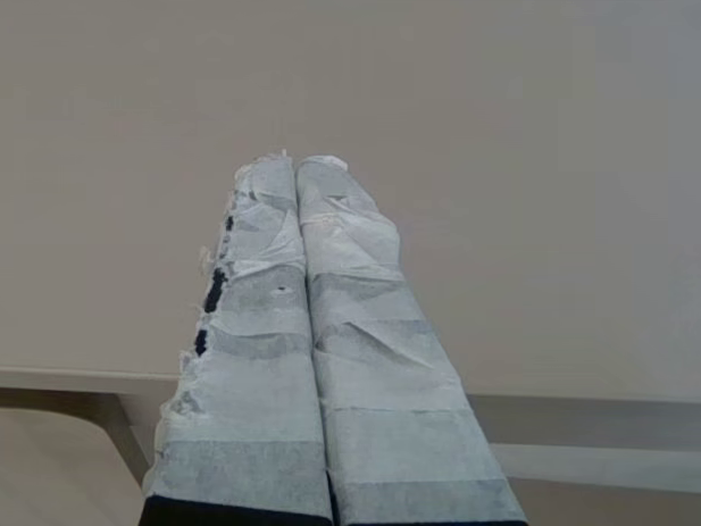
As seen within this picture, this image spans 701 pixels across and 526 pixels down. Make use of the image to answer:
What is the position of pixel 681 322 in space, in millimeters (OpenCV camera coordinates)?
(104, 18, 255)

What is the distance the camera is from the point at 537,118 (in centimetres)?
29.4

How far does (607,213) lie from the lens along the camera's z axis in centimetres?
27.5

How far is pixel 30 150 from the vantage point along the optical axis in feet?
0.856

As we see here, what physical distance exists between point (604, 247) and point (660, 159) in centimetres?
4.8

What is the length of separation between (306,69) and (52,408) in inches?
6.38

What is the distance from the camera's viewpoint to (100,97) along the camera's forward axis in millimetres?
277

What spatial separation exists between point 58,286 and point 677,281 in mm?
205

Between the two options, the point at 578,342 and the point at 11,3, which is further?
the point at 11,3

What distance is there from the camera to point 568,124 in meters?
0.294

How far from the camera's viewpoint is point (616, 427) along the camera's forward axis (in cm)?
24.5

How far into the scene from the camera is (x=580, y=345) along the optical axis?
0.809 feet

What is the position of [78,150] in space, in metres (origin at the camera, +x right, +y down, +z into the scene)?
(-0.102, -0.042, 0.263)

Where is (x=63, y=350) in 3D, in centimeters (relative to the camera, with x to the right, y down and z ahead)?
(-9.1, 2.8, 22.3)

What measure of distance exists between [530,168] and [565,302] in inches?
2.15

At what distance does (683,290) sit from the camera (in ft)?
0.859

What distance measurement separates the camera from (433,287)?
25.1cm

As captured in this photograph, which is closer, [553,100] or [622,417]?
[622,417]

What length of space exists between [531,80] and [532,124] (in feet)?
0.076
